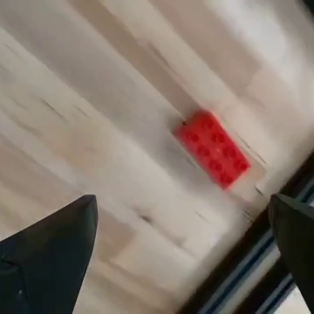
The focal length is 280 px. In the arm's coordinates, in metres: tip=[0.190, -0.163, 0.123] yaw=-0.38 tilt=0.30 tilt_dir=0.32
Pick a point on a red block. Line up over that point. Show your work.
Red block: at (212, 149)
Spot straight below the gripper: (134, 153)
Offset right in the picture ≈ 0.063 m
Offset up in the picture ≈ 0.004 m
Picture right, in the arm's axes = (cos(yaw), sin(yaw)) = (cos(-0.38), sin(-0.38)) = (0.929, -0.371)
Picture up, in the arm's axes = (-sin(yaw), cos(yaw)) = (0.371, 0.929)
Move = offset right × picture right + offset up × picture up = 0.063 × (0.929, -0.371) + 0.004 × (0.371, 0.929) = (0.060, -0.020) m
New position = tip + move = (0.190, -0.163) + (0.060, -0.020) = (0.250, -0.183) m
Length of the move = √(0.060² + (-0.020)²) = 0.063 m
Lined up before moving (within 0.02 m)? 0.063 ≥ 0.02, so no
